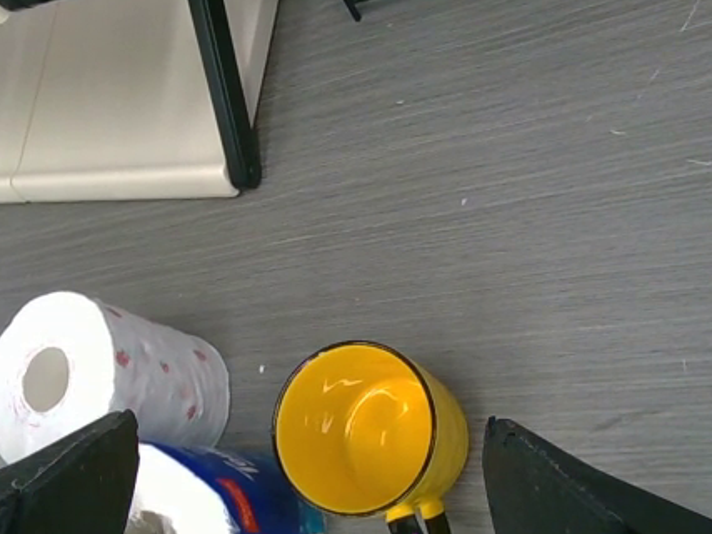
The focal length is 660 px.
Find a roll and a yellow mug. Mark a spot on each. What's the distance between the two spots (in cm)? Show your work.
Roll: at (75, 359), depth ≈ 37.0 cm
Yellow mug: at (369, 434), depth ≈ 39.6 cm
Offset in the image plane ≈ 17.5 cm
Depth offset = 39.6 - 37.0 = 2.6 cm
Straight-line distance = √(offset in the image plane² + depth offset²) = √(17.5² + 2.6²) = 17.7 cm
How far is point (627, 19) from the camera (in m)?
0.39
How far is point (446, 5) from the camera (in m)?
0.44
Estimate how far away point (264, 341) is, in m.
0.45
